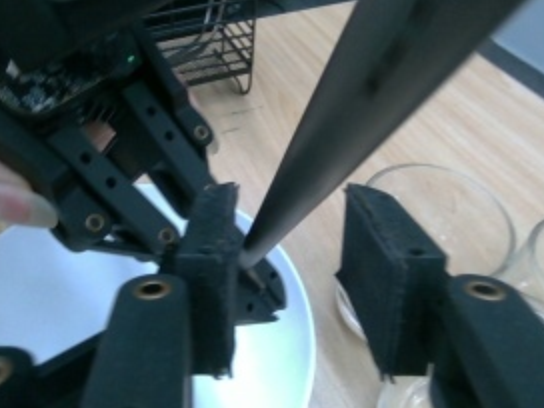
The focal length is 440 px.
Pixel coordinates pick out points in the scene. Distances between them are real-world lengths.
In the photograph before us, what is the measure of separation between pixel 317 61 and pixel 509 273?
1.012 ft

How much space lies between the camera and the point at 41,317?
0.785 feet

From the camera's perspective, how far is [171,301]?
2.59 inches

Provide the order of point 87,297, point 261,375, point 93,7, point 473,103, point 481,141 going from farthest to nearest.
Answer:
point 473,103, point 481,141, point 87,297, point 261,375, point 93,7

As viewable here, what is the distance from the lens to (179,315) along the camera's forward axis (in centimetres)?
6.3

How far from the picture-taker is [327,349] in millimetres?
251

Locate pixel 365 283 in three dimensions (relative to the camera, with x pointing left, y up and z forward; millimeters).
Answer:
(-19, -16, 89)

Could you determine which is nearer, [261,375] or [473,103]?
[261,375]

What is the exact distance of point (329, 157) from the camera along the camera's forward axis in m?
0.067

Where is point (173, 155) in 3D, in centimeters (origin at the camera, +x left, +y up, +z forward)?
(3.4, 1.7, 14.5)

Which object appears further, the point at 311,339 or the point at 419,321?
the point at 311,339

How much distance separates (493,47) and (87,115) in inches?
69.23

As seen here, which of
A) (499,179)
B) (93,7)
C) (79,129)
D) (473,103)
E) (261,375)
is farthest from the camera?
(473,103)

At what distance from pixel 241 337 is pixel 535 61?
1.609 metres

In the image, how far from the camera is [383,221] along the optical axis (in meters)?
0.088

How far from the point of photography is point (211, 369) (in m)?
0.076

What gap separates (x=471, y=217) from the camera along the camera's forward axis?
0.233 metres

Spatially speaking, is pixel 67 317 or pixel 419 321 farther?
pixel 67 317

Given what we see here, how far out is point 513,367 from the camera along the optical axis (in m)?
0.055

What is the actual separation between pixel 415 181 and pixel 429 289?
0.564ft

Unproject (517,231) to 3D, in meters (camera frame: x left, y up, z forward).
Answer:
(-0.175, -0.019, 0.319)

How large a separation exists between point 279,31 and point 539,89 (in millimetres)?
1341

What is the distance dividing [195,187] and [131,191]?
23mm
